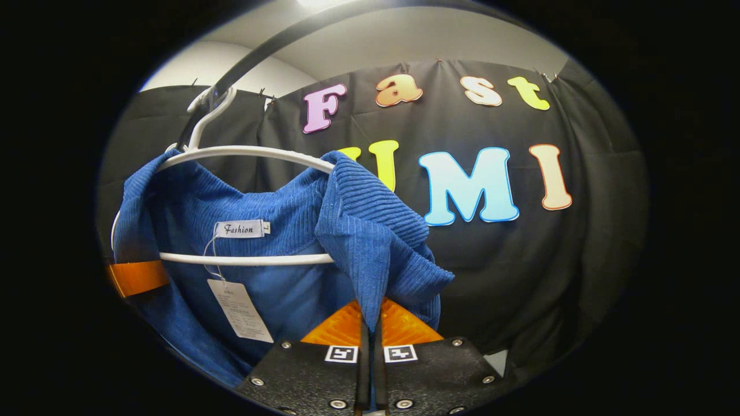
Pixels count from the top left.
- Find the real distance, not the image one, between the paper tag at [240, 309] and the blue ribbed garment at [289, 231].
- Around 4.1 inches, point to point.
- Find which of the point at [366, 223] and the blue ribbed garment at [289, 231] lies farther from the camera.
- The blue ribbed garment at [289, 231] is more distant.
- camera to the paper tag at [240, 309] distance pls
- I'd estimate 4.6 inches.
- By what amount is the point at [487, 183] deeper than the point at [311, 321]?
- About 18.3 inches.
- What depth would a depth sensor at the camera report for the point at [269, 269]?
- Roughly 4.8 inches.
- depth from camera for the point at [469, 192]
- Depth: 24.5 inches.
